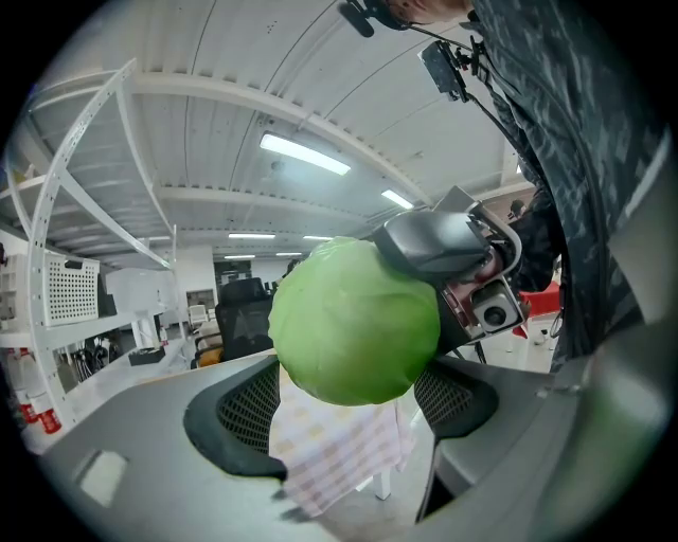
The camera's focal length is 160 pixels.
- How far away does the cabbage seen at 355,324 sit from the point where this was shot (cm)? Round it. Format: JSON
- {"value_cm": 7}
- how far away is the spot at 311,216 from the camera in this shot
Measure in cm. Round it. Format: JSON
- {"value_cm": 409}
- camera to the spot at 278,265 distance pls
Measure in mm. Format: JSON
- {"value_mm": 5051}
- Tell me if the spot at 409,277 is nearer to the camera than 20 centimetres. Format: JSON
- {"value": true}
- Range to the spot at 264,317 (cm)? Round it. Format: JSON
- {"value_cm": 105}
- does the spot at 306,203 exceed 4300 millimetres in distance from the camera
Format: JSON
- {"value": false}
